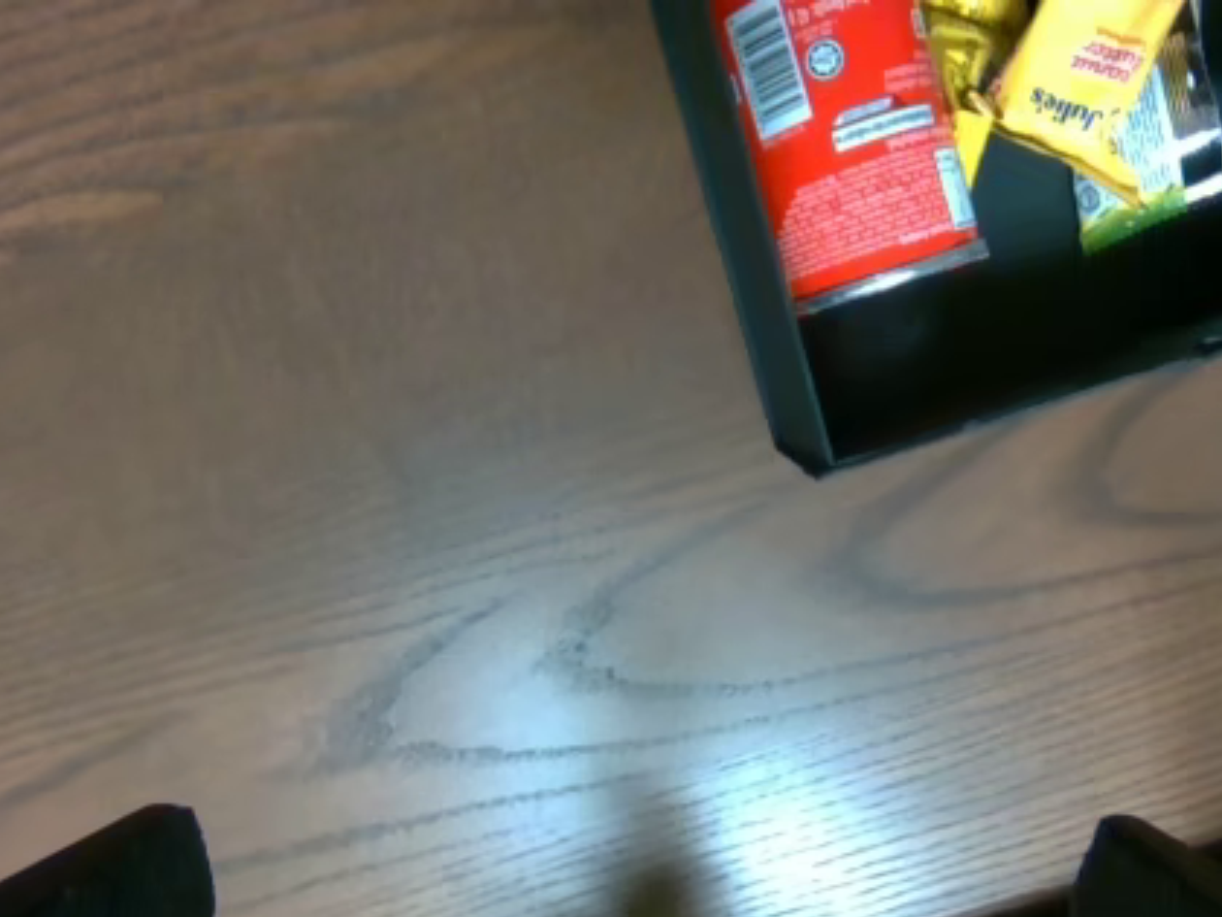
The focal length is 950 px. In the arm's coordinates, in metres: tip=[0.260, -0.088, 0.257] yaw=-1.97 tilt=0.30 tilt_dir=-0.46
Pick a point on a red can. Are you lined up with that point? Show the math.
Red can: at (845, 112)
Where the gripper would land: (620, 502)
Offset right in the picture ~ 0.063 m
Offset up in the picture ~ 0.123 m
Picture right, in the arm's axes = (cos(yaw), sin(yaw)) = (cos(-1.97), sin(-1.97)) = (-0.389, -0.921)
Picture up, in the arm's axes = (-sin(yaw), cos(yaw)) = (0.921, -0.389)
Move = offset right * picture right + offset up * picture up = 0.063 * (-0.389, -0.921) + 0.123 * (0.921, -0.389) = (0.089, -0.106) m
New position = tip + move = (0.260, -0.088) + (0.089, -0.106) = (0.349, -0.194) m
Distance to move = sqrt(0.089**2 + (-0.106)**2) = 0.138 m
Lined up (within 0.02 m)? 0.138 >= 0.02, so no
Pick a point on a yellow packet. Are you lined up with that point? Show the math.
Yellow packet: at (1077, 71)
Where the gripper would land: (620, 502)
Offset right in the picture ~ 0.137 m
Offset up in the picture ~ 0.141 m
Picture right, in the arm's axes = (cos(yaw), sin(yaw)) = (cos(-1.97), sin(-1.97)) = (-0.389, -0.921)
Picture up, in the arm's axes = (-sin(yaw), cos(yaw)) = (0.921, -0.389)
Move = offset right * picture right + offset up * picture up = 0.137 * (-0.389, -0.921) + 0.141 * (0.921, -0.389) = (0.077, -0.181) m
New position = tip + move = (0.260, -0.088) + (0.077, -0.181) = (0.337, -0.269) m
Distance to move = sqrt(0.077**2 + (-0.181)**2) = 0.197 m
Lined up (within 0.02 m)? 0.197 >= 0.02, so no
